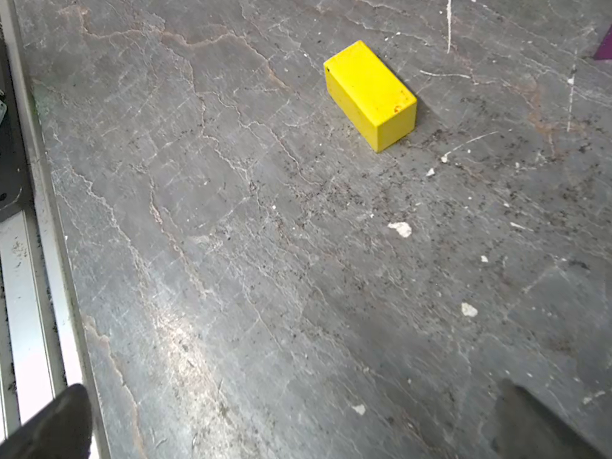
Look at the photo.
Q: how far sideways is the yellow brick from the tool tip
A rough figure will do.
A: Probably 40 millimeters right.
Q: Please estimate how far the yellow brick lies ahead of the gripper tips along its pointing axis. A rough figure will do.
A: 172 millimeters or so.
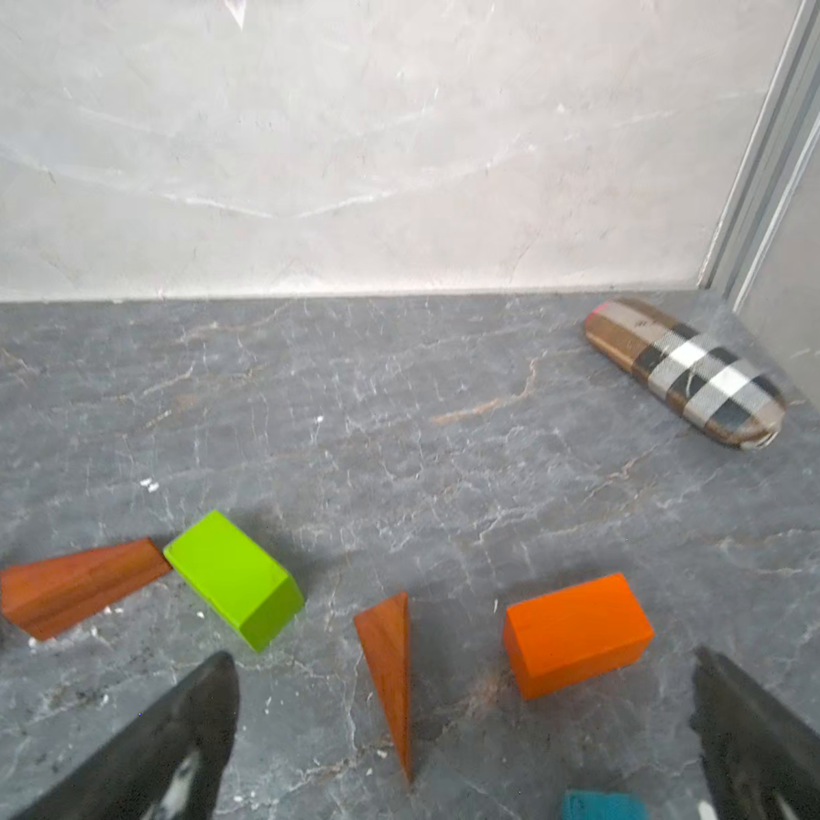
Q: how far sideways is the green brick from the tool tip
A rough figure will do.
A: Probably 118 millimeters left.
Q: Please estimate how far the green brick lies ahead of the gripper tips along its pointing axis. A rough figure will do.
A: 100 millimeters or so.
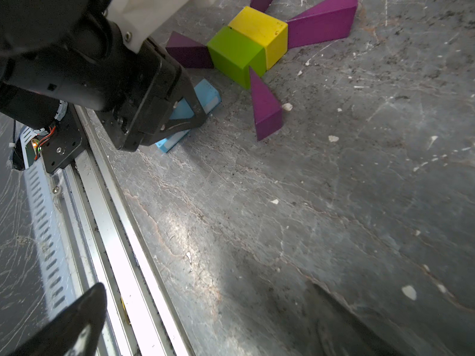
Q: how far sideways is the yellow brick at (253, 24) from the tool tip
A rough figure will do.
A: Probably 44 millimeters right.
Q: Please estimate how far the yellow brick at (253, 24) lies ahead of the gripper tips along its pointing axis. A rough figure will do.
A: 188 millimeters or so.
